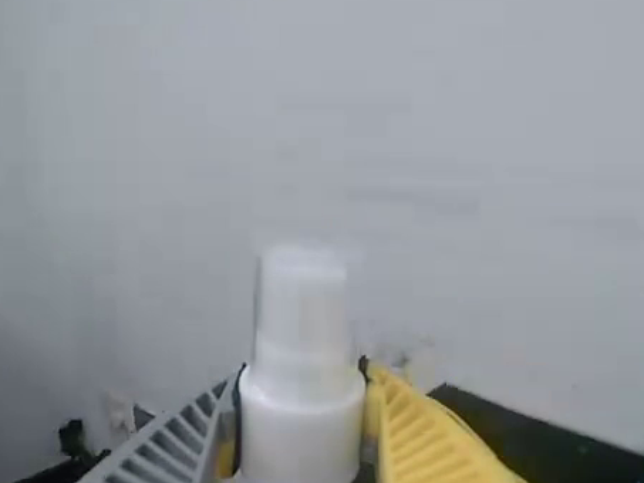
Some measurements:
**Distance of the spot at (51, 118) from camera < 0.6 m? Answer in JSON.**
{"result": false}

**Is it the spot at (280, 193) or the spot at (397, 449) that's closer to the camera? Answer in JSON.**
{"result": "spot at (397, 449)"}

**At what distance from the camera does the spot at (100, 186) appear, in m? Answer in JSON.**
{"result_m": 1.33}

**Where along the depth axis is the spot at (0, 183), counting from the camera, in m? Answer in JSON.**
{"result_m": 1.48}

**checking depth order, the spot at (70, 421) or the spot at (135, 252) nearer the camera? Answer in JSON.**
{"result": "spot at (135, 252)"}

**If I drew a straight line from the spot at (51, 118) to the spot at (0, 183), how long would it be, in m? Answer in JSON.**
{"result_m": 0.21}

